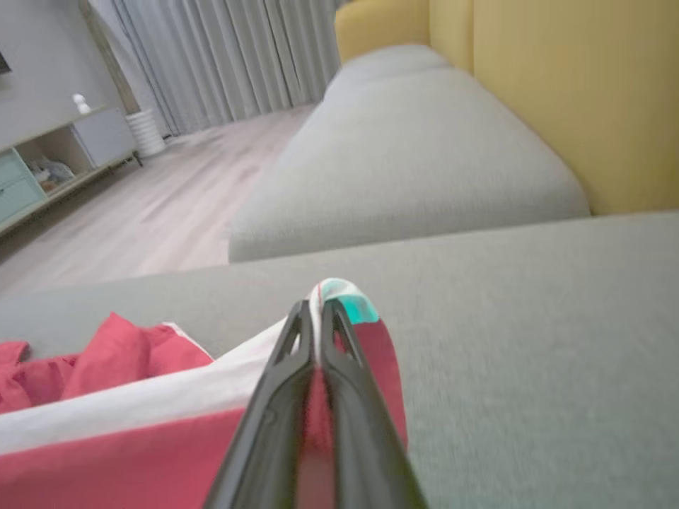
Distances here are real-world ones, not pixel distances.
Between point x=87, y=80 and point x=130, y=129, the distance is 62.4 cm.
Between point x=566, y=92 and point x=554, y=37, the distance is 11.8 cm.
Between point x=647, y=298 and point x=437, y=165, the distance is 37.3 cm.
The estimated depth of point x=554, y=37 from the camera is 67.0 cm.
